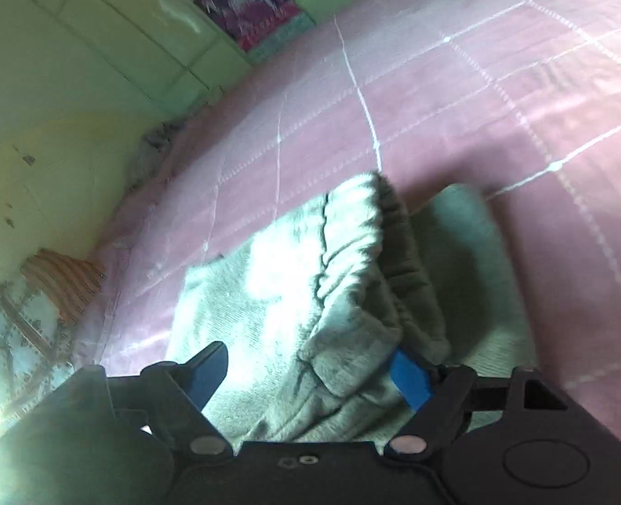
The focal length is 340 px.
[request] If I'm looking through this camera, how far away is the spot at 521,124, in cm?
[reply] 24.3 centimeters
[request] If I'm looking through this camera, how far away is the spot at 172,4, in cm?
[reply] 140.1 centimeters
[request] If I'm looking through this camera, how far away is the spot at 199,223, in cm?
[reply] 59.6 centimeters
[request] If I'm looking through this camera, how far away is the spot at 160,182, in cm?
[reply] 103.7 centimeters
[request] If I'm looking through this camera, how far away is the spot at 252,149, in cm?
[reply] 60.7 centimeters
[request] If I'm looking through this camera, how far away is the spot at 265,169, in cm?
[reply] 52.5 centimeters
